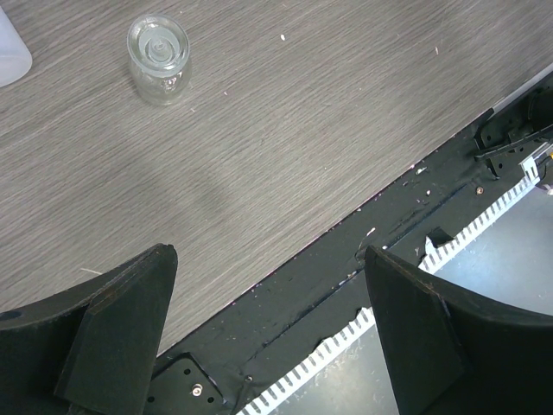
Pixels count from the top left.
to reach the black mounting rail at pixel 285,303 do the jaws go right? Write 1 for yes and 0 for no.

1

Along the direction of approach, how far does the black mounting rail at pixel 285,303 lie ahead of the tips (centimetres)?

7.1

